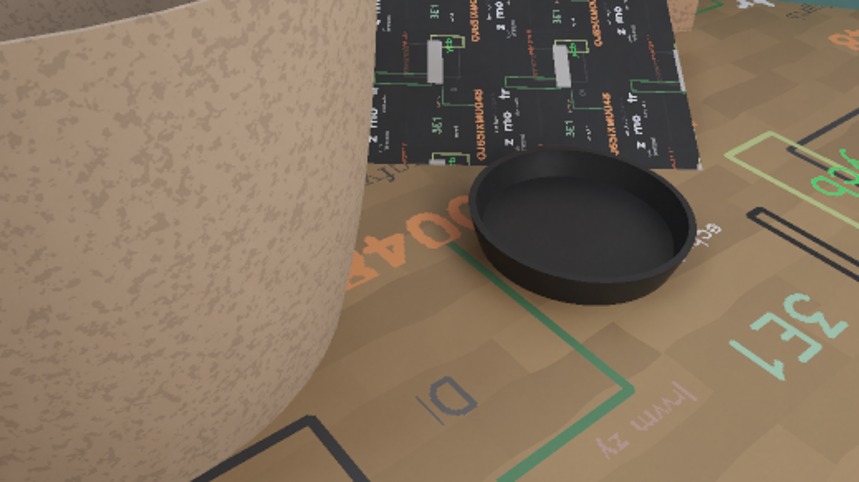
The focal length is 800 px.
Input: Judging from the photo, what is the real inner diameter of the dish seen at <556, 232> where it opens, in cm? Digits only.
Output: 7
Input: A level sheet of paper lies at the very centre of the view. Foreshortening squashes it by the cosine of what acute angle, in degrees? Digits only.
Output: 51
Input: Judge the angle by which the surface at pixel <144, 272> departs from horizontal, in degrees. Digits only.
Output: 87
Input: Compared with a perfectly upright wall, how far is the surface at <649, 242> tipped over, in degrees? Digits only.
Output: 90
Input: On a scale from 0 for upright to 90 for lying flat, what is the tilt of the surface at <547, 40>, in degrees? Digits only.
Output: 65
